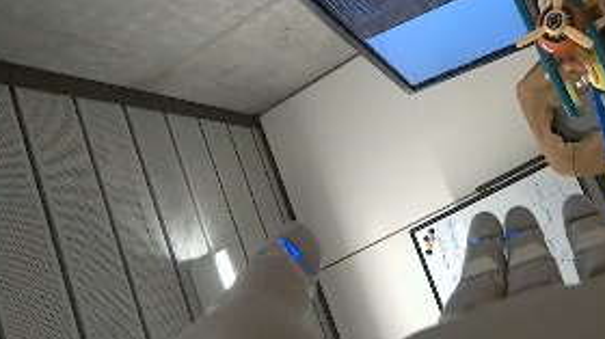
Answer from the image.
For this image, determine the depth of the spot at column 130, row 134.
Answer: about 2.04 metres
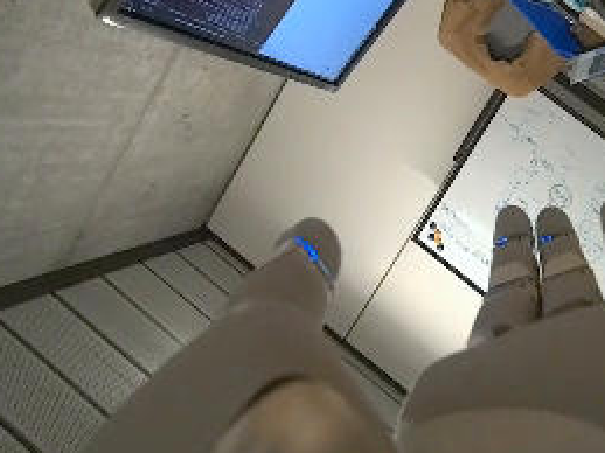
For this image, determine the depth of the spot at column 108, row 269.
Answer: about 2.25 metres
